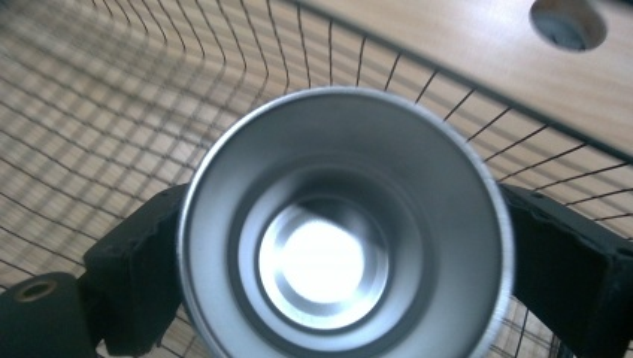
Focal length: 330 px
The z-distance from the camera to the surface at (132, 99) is 18 cm.
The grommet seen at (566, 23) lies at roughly 23 cm from the camera.
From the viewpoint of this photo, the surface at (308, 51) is 20 cm away.
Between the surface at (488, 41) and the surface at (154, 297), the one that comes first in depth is the surface at (154, 297).
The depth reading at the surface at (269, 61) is 19 cm.
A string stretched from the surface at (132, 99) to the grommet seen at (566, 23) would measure 29 cm.
